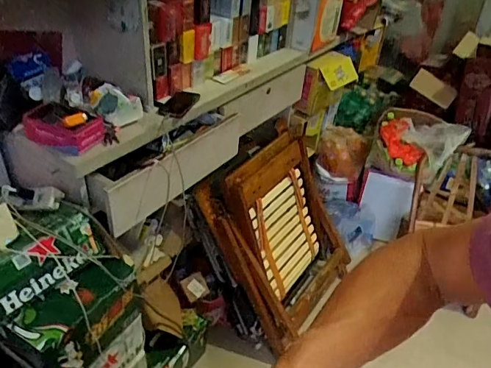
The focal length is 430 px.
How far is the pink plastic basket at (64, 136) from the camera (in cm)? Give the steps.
Edges: (24, 114), (102, 141)
True size ≈ 20.7 cm
Size in pixels = √((102 - 24)² + (141 - 114)²) = 83 px
Depth = focal length × true size / size in pixels = 430 × 20.7 / 83 = 107.2 cm
